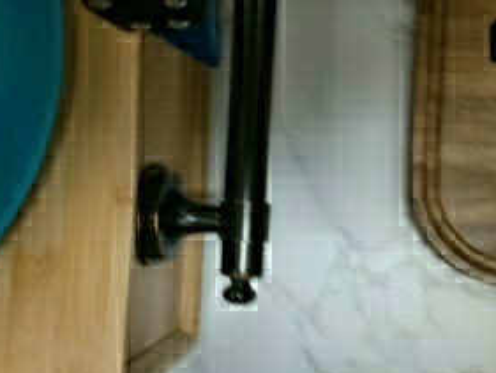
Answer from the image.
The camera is 35 cm above the work surface.
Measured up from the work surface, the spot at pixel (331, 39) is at 0 cm.
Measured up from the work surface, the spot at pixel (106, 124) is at 13 cm.
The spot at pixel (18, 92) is 15 cm above the work surface.
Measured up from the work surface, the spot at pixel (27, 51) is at 15 cm.
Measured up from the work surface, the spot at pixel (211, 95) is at 0 cm.
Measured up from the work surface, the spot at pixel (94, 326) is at 13 cm.
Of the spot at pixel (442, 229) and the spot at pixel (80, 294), the spot at pixel (80, 294) is higher.
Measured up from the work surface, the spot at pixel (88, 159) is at 13 cm.
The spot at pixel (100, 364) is 13 cm above the work surface.
